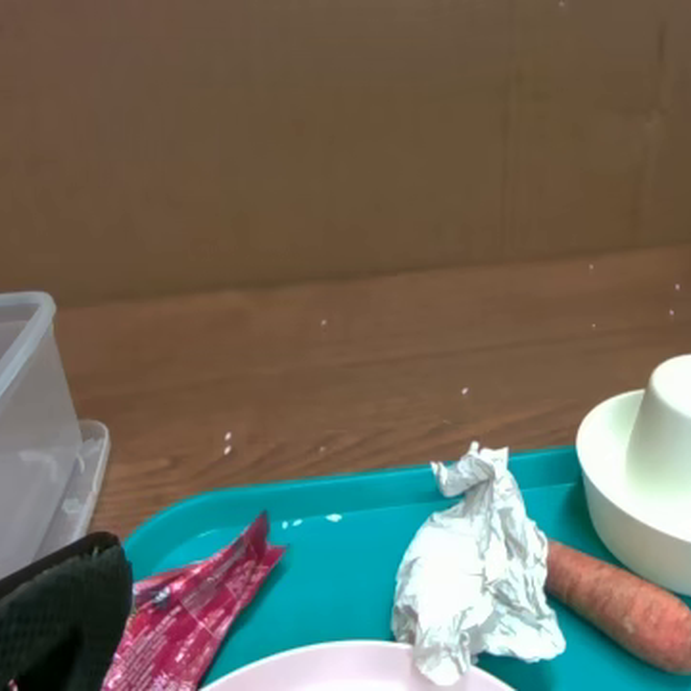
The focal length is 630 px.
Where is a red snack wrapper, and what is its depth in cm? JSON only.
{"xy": [190, 597], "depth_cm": 26.5}
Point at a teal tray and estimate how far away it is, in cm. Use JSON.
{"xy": [323, 601], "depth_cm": 28.8}
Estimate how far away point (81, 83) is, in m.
0.499
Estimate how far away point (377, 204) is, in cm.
58.9
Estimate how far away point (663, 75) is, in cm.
57.7
